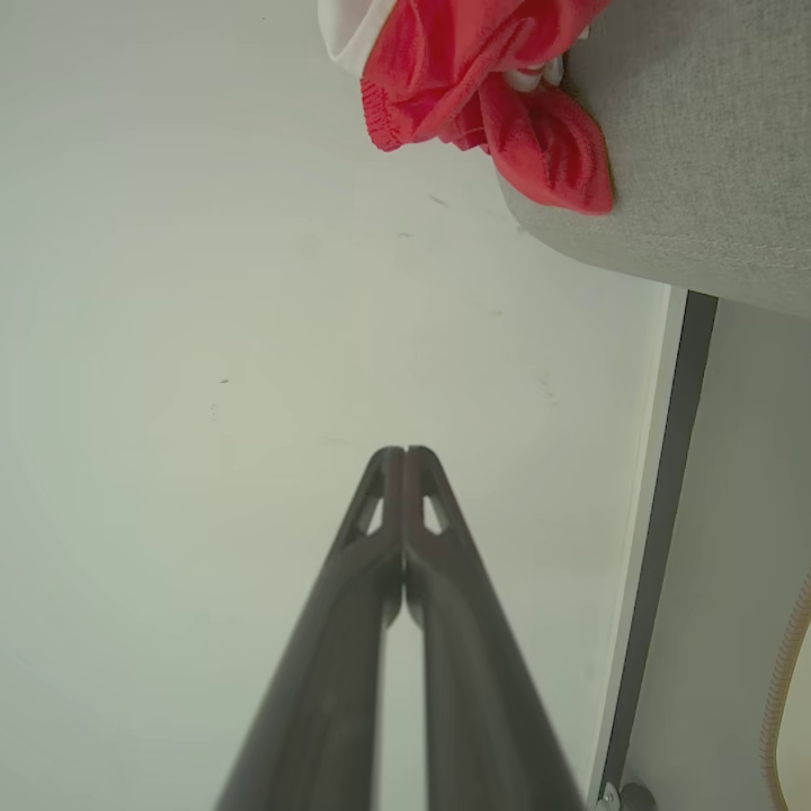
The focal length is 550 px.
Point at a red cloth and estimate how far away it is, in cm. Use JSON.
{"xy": [438, 94], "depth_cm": 21.8}
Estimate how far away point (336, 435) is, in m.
0.669
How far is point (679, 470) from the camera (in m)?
0.741
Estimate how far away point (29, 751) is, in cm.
82.7
